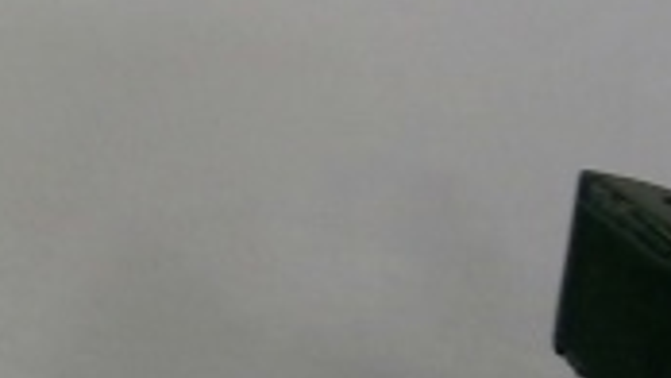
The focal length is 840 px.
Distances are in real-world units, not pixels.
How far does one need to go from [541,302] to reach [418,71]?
0.049 metres

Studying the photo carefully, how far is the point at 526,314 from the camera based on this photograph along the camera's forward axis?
143 mm

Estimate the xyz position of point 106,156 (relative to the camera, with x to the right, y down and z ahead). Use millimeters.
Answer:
(-40, -6, 142)

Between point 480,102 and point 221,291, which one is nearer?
point 221,291

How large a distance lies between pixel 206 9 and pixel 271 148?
0.035m

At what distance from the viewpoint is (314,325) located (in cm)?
13.4

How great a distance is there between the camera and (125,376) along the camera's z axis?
12.3cm

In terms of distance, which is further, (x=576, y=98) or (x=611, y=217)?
(x=576, y=98)

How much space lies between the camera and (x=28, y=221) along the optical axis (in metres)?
0.132

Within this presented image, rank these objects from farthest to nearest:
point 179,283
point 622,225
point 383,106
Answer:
point 383,106, point 179,283, point 622,225

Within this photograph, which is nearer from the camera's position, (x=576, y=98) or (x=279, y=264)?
(x=279, y=264)

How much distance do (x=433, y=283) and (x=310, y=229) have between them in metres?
0.022

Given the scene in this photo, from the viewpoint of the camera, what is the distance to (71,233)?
0.133 m

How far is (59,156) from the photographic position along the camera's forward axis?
0.140 metres

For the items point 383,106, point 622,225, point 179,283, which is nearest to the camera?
point 622,225

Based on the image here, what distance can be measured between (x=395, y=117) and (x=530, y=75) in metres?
0.030

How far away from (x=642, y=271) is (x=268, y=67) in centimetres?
8.9

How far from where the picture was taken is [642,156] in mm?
165

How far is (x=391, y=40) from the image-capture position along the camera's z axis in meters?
0.168

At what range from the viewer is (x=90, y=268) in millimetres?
131

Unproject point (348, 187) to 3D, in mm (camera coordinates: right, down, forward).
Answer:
(2, 0, 148)

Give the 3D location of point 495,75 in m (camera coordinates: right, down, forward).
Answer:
(0.029, -0.022, 0.168)
